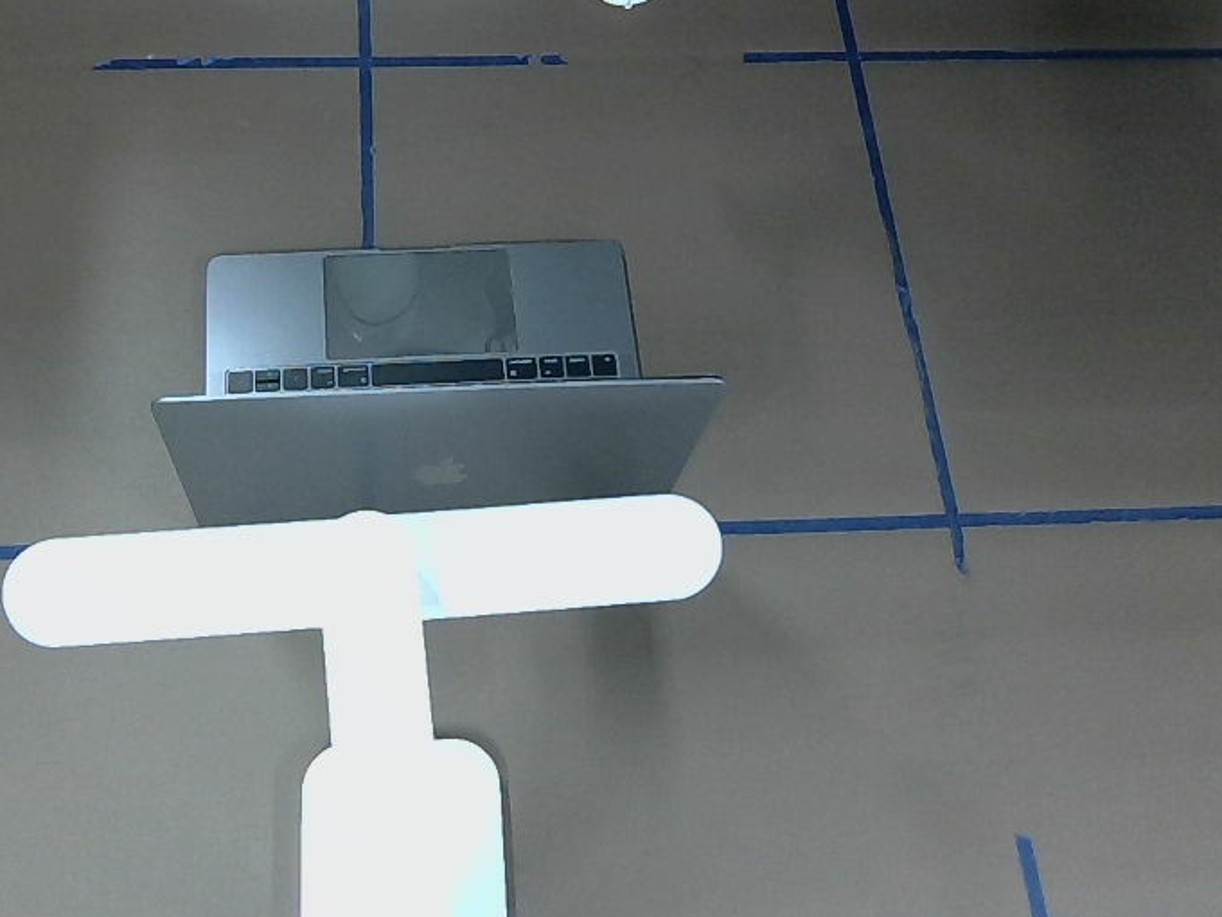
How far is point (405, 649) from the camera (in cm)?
45.2
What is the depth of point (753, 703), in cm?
80.5
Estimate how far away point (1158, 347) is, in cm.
92.1
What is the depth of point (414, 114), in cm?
98.1
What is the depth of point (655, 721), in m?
0.792
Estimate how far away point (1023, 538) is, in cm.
85.4
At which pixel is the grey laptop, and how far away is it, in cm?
(360, 378), 87.2 cm
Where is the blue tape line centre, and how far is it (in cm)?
(367, 139), 96.5 cm
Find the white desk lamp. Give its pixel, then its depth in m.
(405, 890), 0.427 m
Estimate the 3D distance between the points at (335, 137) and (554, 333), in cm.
23.8
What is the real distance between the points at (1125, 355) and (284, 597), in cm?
72.3
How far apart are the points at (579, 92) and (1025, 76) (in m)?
0.369
